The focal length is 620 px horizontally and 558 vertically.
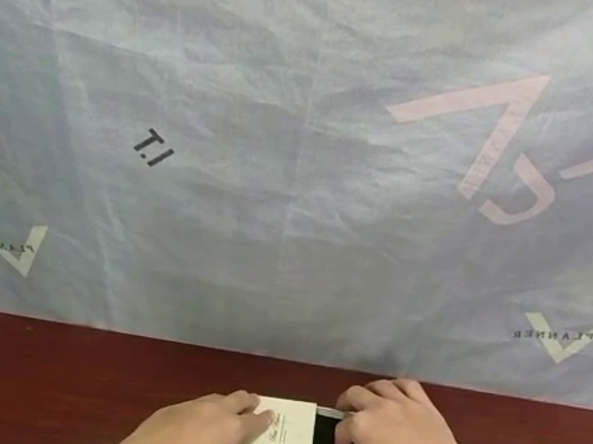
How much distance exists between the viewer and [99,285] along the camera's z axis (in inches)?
27.66

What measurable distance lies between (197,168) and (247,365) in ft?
1.033

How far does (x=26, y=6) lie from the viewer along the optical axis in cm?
47.8

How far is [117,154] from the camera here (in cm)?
55.1

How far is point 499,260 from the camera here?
0.594 meters

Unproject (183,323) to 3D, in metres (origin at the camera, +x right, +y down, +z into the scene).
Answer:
(-0.135, 0.135, 0.723)

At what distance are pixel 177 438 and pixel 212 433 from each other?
0.111 feet

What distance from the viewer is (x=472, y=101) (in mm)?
481

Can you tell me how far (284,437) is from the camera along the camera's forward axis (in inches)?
23.88

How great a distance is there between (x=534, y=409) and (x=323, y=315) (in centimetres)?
32.0

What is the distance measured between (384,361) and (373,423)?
0.203 metres

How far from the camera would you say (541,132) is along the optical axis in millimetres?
483

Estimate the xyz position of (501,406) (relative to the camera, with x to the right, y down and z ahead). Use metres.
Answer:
(0.260, 0.260, 0.759)

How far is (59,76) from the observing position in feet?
1.668

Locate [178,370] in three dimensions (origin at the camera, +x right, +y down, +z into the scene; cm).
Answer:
(-14.4, 20.1, 73.0)

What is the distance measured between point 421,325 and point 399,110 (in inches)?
11.64

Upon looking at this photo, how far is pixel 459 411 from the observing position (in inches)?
29.27
